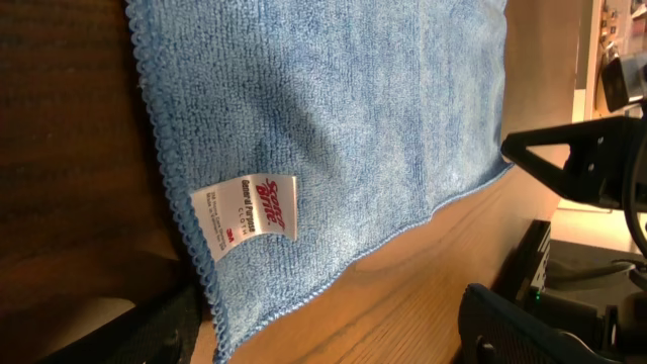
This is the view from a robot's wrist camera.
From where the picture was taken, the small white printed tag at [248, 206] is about 104 millimetres away.
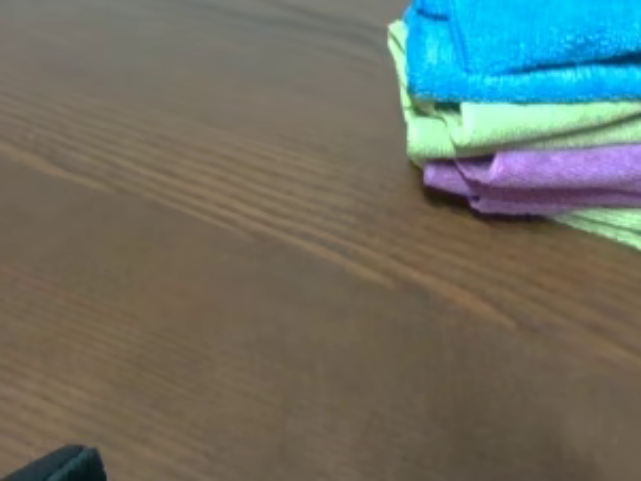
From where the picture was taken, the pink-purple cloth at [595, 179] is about 324 millimetres away.
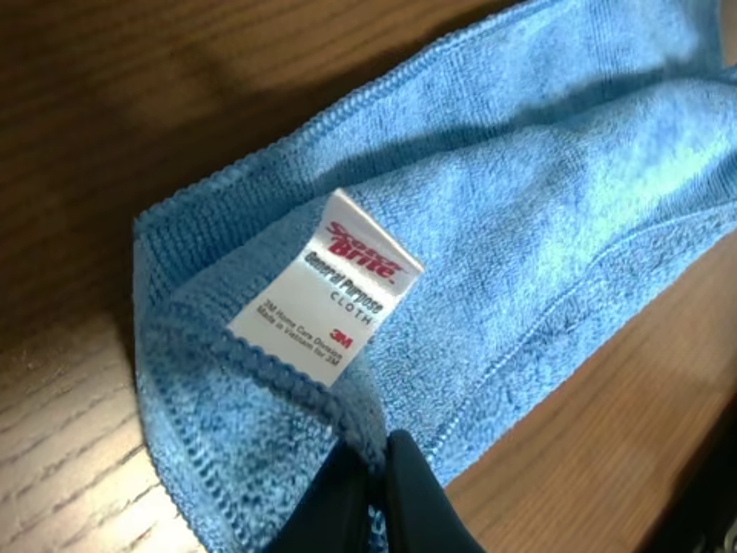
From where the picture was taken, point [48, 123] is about 106 millimetres away.
